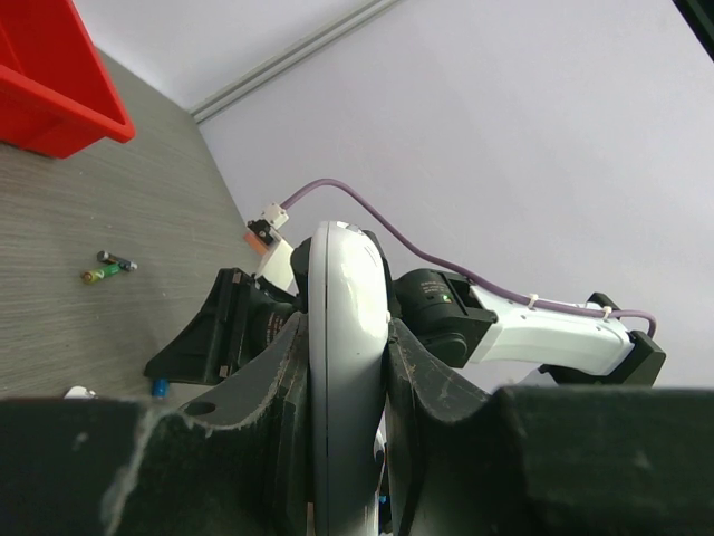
Input: What depth would a depth sensor at the camera report for the remote seen at x=347, y=279?
[A] 0.06 m
[B] 0.10 m
[C] 0.03 m
[D] 0.17 m
Output: [B]
Input: What depth would a depth sensor at the camera report for pixel x=485, y=223?
[A] 0.39 m
[B] 1.78 m
[C] 0.83 m
[D] 3.80 m
Output: [C]
Input: What depth would a depth sensor at the camera report for pixel x=484, y=195?
[A] 0.47 m
[B] 0.84 m
Output: [B]
Input: What depth would a depth sensor at the camera report for pixel x=187, y=183?
[A] 0.32 m
[B] 0.71 m
Output: [B]
Input: What depth would a depth sensor at the camera report for pixel x=129, y=240?
[A] 0.48 m
[B] 0.30 m
Output: [A]
Input: What depth would a depth sensor at the camera report for pixel x=486, y=175?
[A] 0.55 m
[B] 0.84 m
[C] 0.23 m
[D] 0.36 m
Output: [B]
